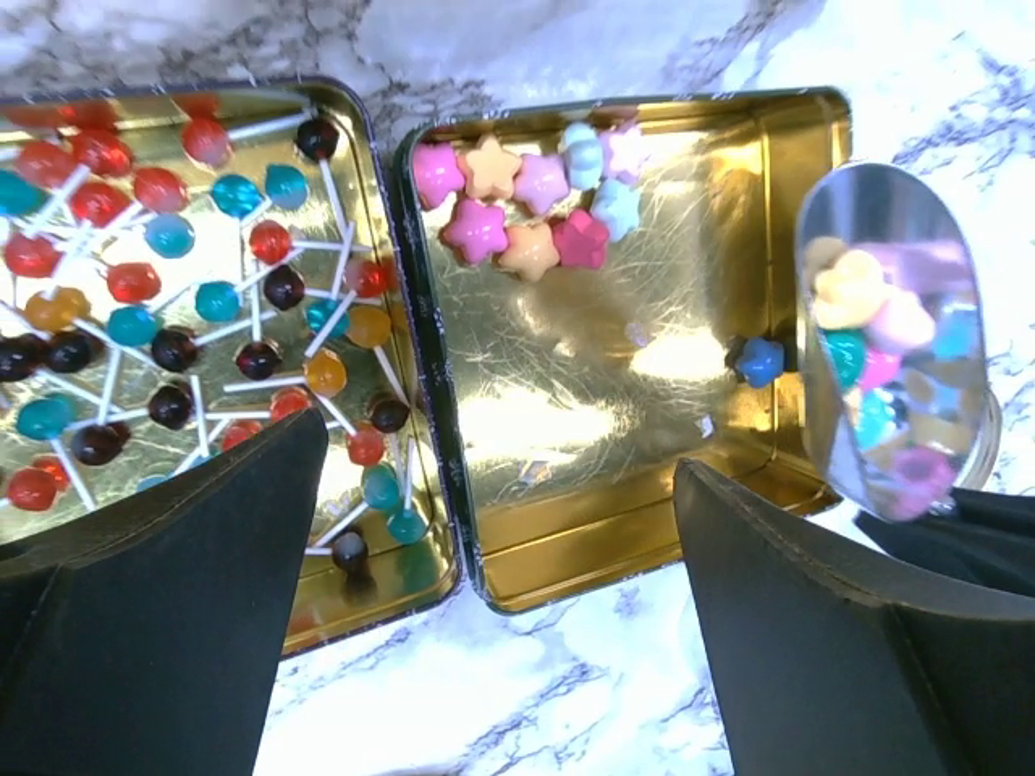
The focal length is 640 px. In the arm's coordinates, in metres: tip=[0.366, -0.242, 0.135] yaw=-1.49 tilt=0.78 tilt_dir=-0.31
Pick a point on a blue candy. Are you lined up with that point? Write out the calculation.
Blue candy: at (167, 233)
Going straight down, the gripper lands at: (437, 424)
Error right in the picture ≈ -0.079 m
Error up in the picture ≈ 0.062 m
Picture right, in the arm's axes = (cos(yaw), sin(yaw)) = (cos(-1.49), sin(-1.49)) = (0.081, -0.997)
Picture up, in the arm's axes = (-sin(yaw), cos(yaw)) = (0.997, 0.081)
Move = error right · picture right + error up · picture up = -0.079 · (0.081, -0.997) + 0.062 · (0.997, 0.081) = (0.055, 0.084) m
Target = tip + move = (0.366, -0.242) + (0.055, 0.084) = (0.421, -0.158) m
Distance to move = √(0.055² + 0.084²) = 0.100 m
Lined up (within 0.02 m)? 0.100 ≥ 0.02, so no
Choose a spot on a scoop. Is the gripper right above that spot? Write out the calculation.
Scoop: at (893, 372)
Going straight down, the gripper lands at: (437, 424)
Error right in the picture ≈ 0.128 m
Error up in the picture ≈ 0.017 m
Picture right, in the arm's axes = (cos(yaw), sin(yaw)) = (cos(-1.49), sin(-1.49)) = (0.081, -0.997)
Picture up, in the arm's axes = (-sin(yaw), cos(yaw)) = (0.997, 0.081)
Move = error right · picture right + error up · picture up = 0.128 · (0.081, -0.997) + 0.017 · (0.997, 0.081) = (0.027, -0.126) m
Target = tip + move = (0.366, -0.242) + (0.027, -0.126) = (0.393, -0.368) m
Distance to move = √(0.027² + (-0.126)²) = 0.129 m
Lined up (within 0.02 m)? 0.129 ≥ 0.02, so no
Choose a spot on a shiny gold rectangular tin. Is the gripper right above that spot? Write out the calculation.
Shiny gold rectangular tin: at (576, 380)
Going straight down, the gripper lands at: (437, 424)
Error right in the picture ≈ 0.072 m
Error up in the picture ≈ 0.004 m
Picture right, in the arm's axes = (cos(yaw), sin(yaw)) = (cos(-1.49), sin(-1.49)) = (0.081, -0.997)
Picture up, in the arm's axes = (-sin(yaw), cos(yaw)) = (0.997, 0.081)
Move = error right · picture right + error up · picture up = 0.072 · (0.081, -0.997) + 0.004 · (0.997, 0.081) = (0.010, -0.071) m
Target = tip + move = (0.366, -0.242) + (0.010, -0.071) = (0.376, -0.313) m
Distance to move = √(0.010² + (-0.071)²) = 0.072 m
Lined up (within 0.02 m)? 0.072 ≥ 0.02, so no
